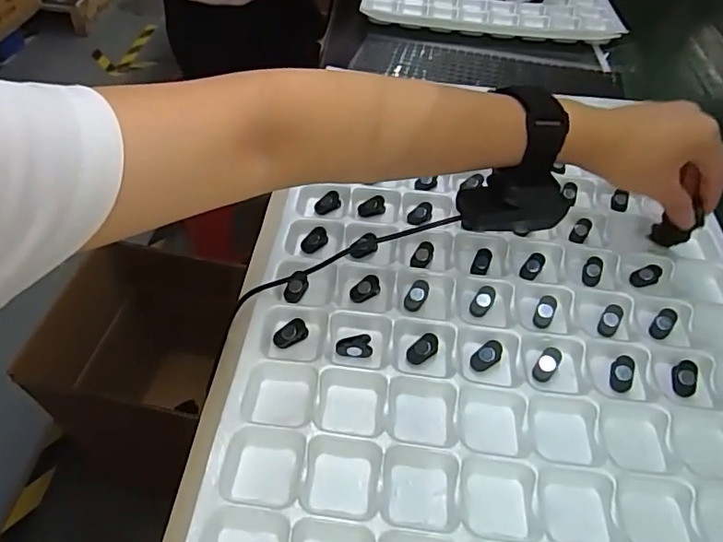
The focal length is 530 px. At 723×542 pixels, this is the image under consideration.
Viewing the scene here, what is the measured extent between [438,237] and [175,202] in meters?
0.216

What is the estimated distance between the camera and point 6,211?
0.183 metres

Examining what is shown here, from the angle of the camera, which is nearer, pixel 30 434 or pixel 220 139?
pixel 220 139

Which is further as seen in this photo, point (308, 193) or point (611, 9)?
point (611, 9)

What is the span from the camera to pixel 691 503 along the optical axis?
28.6 centimetres

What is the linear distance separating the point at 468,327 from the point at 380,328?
0.193 ft

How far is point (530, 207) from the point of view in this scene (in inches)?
13.18

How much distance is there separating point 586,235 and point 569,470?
204 millimetres

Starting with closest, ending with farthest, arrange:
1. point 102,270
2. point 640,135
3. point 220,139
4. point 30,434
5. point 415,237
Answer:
point 220,139 → point 640,135 → point 415,237 → point 102,270 → point 30,434

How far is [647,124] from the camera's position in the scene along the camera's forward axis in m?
0.328

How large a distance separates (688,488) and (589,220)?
8.37 inches

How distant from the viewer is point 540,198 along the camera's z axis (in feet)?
1.081

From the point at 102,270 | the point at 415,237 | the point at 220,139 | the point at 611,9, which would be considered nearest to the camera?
the point at 220,139

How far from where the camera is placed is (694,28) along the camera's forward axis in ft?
3.675

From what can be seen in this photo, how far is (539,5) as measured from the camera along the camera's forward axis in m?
0.780

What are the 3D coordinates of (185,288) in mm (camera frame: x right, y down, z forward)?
(-298, 29, 904)

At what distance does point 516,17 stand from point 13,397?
113.2 cm

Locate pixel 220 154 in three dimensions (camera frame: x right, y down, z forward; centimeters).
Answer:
(-6.9, -5.7, 26.0)

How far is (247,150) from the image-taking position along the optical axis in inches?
10.54

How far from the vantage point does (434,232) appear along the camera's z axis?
412mm

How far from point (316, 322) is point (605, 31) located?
2.025ft

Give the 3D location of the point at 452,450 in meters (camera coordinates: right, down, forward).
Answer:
(0.050, 0.099, 0.293)

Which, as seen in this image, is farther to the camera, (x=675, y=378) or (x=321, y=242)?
(x=321, y=242)
